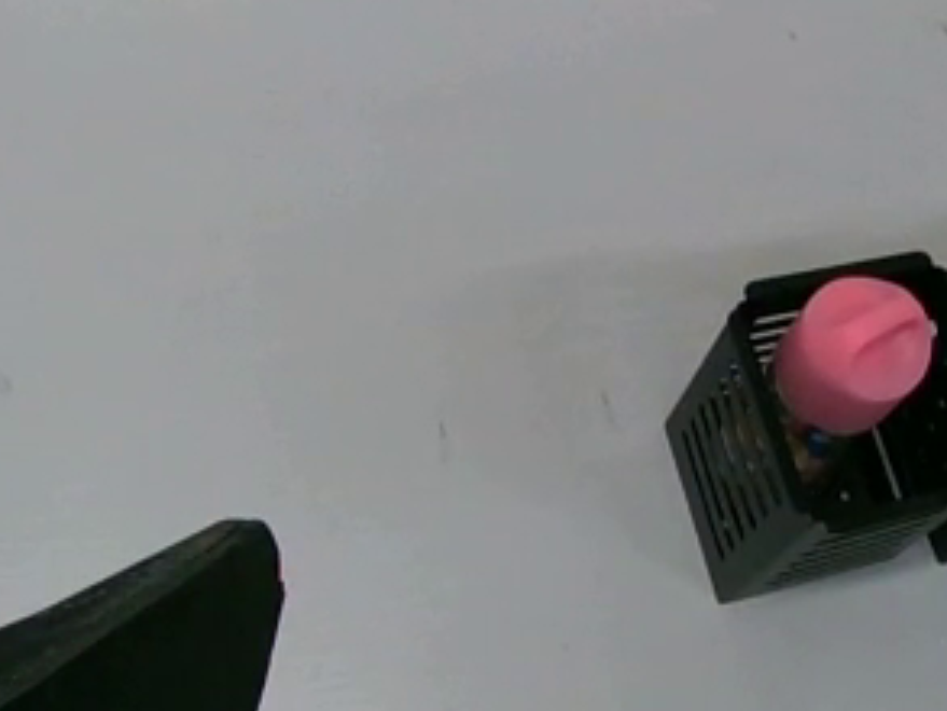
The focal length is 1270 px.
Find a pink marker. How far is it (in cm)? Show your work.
Location: (854, 353)
Edges: (787, 413), (913, 297)
Apparent span = √((913 − 787)² + (413 − 297)²) = 171 px
Actual span ≈ 5.3 cm
Distance = focal length × actual span / apparent span = 1270 × 5.3 / 171 = 39.4 cm
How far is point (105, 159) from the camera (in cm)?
47.7
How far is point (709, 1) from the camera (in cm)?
57.4
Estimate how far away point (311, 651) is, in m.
0.430
